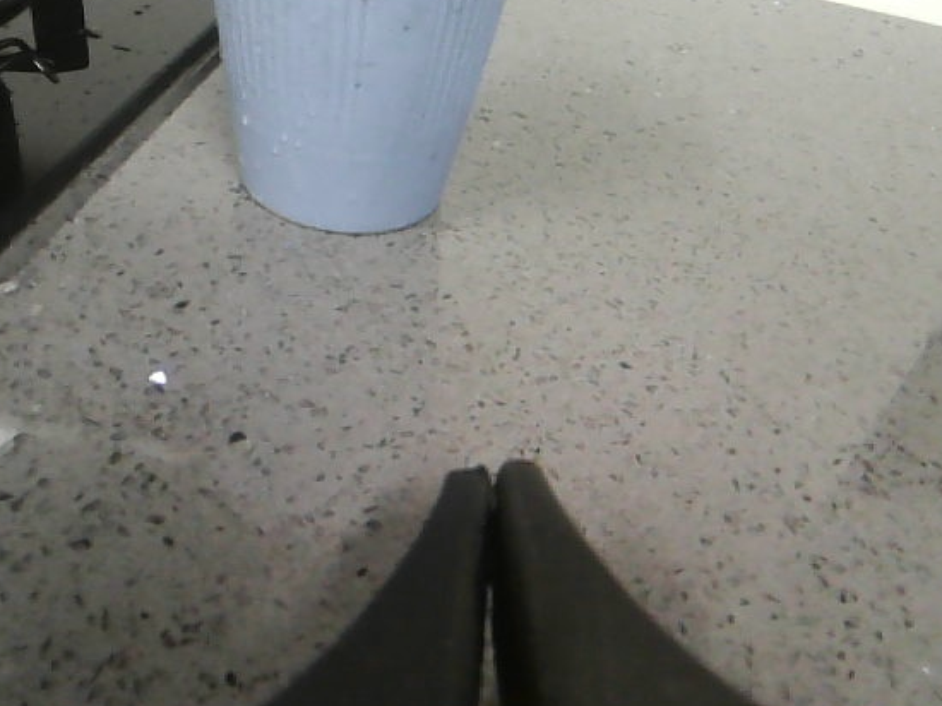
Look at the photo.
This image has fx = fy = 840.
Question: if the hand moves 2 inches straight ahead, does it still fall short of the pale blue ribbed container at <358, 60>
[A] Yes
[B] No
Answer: A

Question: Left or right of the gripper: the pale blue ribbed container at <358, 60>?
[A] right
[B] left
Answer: B

